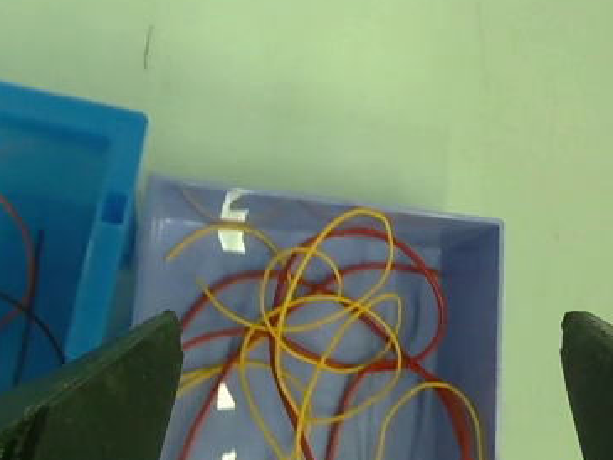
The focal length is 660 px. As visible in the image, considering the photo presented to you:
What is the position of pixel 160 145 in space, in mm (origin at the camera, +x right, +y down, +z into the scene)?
(-75, -44, 355)

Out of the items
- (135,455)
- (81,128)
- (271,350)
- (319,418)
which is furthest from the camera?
(319,418)

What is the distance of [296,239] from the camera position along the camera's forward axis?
0.357m

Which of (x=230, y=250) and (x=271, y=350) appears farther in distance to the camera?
(x=230, y=250)

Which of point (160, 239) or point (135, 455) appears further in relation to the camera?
point (160, 239)

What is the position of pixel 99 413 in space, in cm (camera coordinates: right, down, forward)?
(-3.3, 3.0, 10.8)

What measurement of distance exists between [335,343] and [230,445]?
7.4 cm

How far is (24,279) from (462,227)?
21.1cm

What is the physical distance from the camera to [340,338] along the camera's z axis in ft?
1.158

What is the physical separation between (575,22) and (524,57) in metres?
0.054

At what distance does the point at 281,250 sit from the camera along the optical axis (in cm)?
35.2

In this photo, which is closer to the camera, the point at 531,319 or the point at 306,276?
the point at 306,276

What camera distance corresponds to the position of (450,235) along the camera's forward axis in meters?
0.338

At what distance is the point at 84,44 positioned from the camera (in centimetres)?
35.6

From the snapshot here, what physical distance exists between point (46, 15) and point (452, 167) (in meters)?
0.236

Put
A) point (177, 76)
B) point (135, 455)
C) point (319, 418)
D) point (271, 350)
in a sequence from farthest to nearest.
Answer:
point (177, 76) → point (319, 418) → point (271, 350) → point (135, 455)

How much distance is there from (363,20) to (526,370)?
232mm

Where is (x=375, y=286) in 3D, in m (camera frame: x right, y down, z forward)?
(0.037, 0.030, 0.343)

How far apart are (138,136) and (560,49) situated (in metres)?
0.311

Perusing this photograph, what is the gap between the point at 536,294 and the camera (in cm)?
39.0

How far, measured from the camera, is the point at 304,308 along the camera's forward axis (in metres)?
0.352

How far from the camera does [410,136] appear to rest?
0.391 m

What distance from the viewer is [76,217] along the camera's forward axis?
330 millimetres
